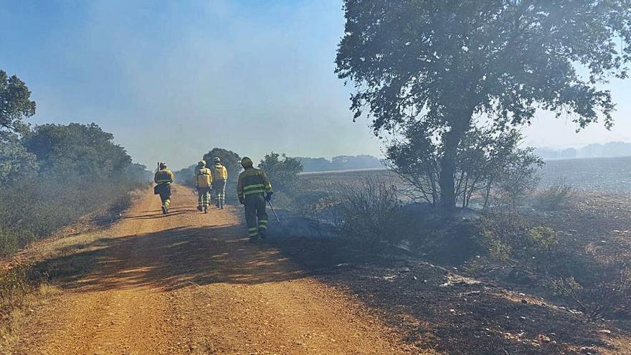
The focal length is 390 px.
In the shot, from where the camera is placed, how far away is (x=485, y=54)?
39.8ft

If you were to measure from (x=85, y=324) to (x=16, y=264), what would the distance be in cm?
570

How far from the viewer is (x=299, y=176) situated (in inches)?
1005

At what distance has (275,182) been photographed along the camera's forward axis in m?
24.4

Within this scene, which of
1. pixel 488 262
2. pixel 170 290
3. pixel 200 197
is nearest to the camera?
pixel 170 290

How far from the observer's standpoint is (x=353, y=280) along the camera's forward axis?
266 inches

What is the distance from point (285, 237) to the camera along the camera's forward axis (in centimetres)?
1074

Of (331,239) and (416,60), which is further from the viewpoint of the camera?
(416,60)

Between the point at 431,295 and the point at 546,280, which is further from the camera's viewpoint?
the point at 546,280

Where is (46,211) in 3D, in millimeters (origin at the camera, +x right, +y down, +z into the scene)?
(-10405, 1330, 15148)

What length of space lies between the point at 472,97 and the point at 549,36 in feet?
9.03

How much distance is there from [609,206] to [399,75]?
28.1 feet

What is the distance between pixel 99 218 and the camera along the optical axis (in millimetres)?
16688

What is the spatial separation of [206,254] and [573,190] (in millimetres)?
16610

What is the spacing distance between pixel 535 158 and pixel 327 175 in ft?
140

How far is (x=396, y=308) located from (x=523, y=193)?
1075cm

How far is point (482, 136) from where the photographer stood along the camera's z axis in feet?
44.2

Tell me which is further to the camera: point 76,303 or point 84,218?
point 84,218

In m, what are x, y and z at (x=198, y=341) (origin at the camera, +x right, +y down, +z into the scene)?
(-1.30, 1.83, 4.36)

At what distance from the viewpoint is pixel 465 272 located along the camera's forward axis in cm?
845

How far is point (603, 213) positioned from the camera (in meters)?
12.4

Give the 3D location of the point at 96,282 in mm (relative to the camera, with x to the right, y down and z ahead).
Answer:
(-3875, 1852, 6934)

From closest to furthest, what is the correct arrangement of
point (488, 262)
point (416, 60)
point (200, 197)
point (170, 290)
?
point (170, 290) → point (488, 262) → point (416, 60) → point (200, 197)
